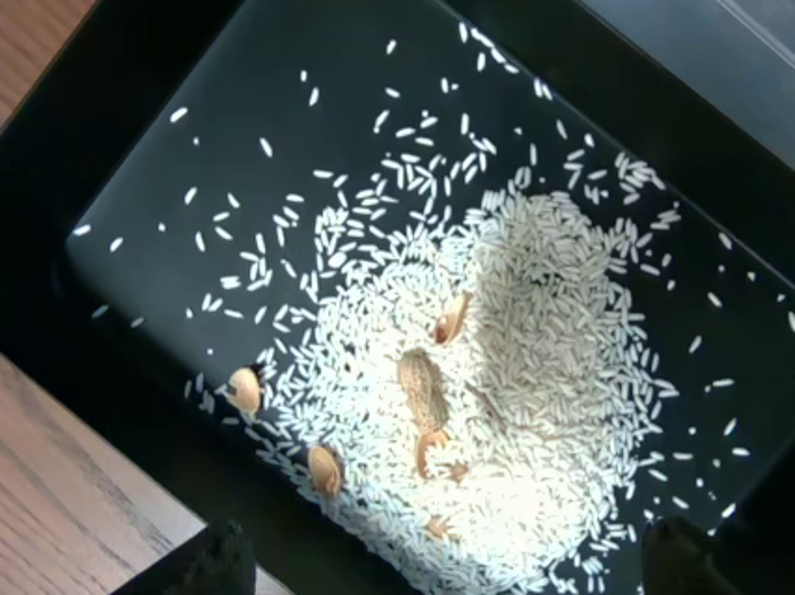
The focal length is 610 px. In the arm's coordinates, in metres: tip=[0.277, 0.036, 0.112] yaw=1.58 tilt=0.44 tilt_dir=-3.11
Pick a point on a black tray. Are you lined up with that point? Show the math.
Black tray: pixel (62, 168)
Spot straight below the gripper: (442, 429)
Offset right in the picture ≈ -0.127 m
Offset up in the picture ≈ 0.087 m
Picture right, in the arm's axes = (cos(yaw), sin(yaw)) = (cos(1.58), sin(1.58)) = (-0.009, 1.000)
Picture up, in the arm's axes = (-sin(yaw), cos(yaw)) = (-1.000, -0.009)
Move = offset right × picture right + offset up × picture up = -0.127 × (-0.009, 1.000) + 0.087 × (-1.000, -0.009) = (-0.086, -0.128) m
New position = tip + move = (0.277, 0.036) + (-0.086, -0.128) = (0.191, -0.092) m
Distance to move = √((-0.086)² + (-0.128)²) = 0.154 m
Lined up (within 0.02 m)? 0.154 ≥ 0.02, so no
